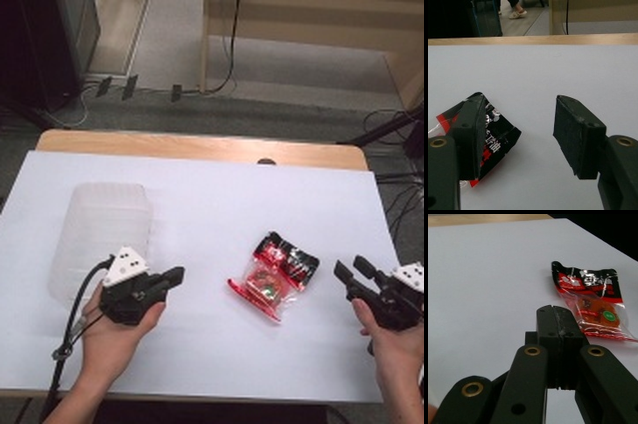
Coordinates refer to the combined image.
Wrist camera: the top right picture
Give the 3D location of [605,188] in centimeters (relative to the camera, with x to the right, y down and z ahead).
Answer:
(2.6, 3.1, 7.3)

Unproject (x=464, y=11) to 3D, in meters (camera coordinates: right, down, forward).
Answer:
(-0.517, -0.703, 1.374)

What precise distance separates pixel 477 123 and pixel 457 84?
265 mm

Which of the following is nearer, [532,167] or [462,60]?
[532,167]

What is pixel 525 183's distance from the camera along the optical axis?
17.7cm

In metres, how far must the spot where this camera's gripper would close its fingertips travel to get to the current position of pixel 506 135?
0.085

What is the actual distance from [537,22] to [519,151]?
8.275ft

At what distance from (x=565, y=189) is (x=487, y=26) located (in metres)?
1.834

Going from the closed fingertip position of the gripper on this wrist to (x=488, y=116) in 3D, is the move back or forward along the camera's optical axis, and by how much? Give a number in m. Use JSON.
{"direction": "forward", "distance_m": 0.110}

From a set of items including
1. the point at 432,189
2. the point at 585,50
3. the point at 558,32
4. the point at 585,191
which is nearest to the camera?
the point at 432,189

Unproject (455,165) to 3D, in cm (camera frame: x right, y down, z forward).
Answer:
(-2.5, 1.9, 5.9)

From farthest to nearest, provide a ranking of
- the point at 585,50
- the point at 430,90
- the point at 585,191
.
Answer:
the point at 585,50, the point at 430,90, the point at 585,191

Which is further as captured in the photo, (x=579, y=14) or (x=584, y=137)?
(x=579, y=14)

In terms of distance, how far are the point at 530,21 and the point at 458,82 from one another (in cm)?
243.9

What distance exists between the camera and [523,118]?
0.241 meters

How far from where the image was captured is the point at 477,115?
83mm

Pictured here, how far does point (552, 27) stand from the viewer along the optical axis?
150.0 cm

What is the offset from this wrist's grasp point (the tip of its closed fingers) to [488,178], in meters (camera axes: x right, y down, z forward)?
(-0.038, 0.066, 0.070)

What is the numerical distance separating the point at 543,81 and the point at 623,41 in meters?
0.221

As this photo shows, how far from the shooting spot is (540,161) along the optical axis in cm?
19.3

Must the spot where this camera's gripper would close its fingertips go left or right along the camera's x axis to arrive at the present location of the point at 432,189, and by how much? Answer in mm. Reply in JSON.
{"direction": "left", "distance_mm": 22}

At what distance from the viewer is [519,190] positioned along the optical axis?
17.2cm

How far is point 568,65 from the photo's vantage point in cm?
32.7

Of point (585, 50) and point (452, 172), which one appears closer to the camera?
point (452, 172)

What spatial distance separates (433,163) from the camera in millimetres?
58

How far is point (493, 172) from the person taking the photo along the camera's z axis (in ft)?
0.613

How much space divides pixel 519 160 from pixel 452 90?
18.1 centimetres
